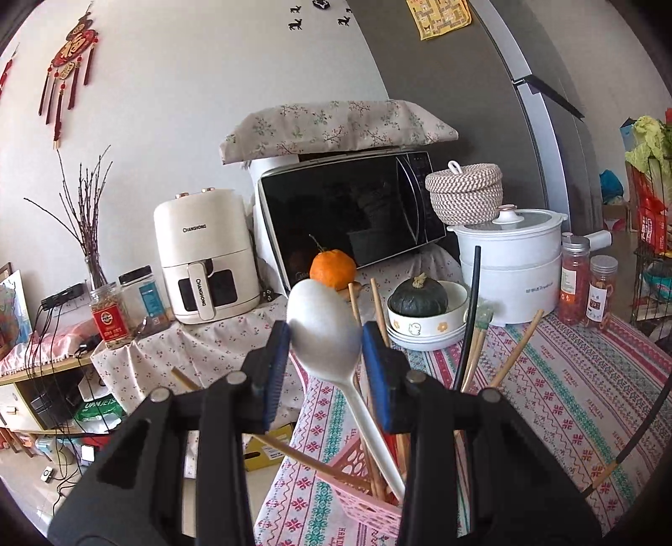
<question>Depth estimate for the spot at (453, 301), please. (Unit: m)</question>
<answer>0.411</answer>
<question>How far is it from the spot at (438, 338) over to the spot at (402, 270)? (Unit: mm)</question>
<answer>305</answer>
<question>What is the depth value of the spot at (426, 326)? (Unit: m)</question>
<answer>0.368</answer>
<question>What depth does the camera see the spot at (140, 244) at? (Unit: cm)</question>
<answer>66.0</answer>
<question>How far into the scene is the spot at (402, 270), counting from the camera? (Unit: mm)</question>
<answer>651</answer>
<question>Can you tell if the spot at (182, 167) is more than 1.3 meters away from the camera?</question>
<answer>no</answer>
